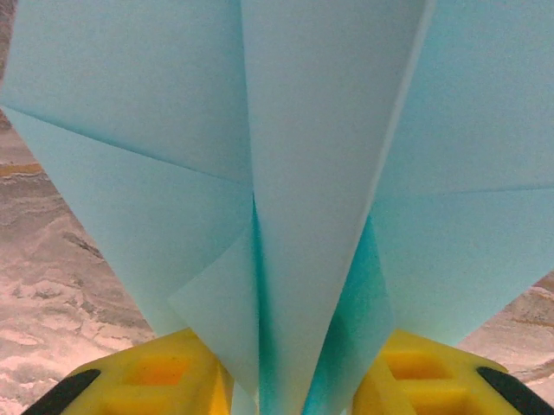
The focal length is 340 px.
Query: How far does the light-blue paper sheet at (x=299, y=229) sit to either side of the jaws, in cm?
Result: 0.2 cm to the right.
Query: What depth does the camera see the light-blue paper sheet at, in cm?
Result: 6.3 cm.
Query: Determine the vertical component, in the gripper camera image, of the light-blue paper sheet's offset from the gripper's pointing line. Give it in cm.
Result: 4.1 cm up.
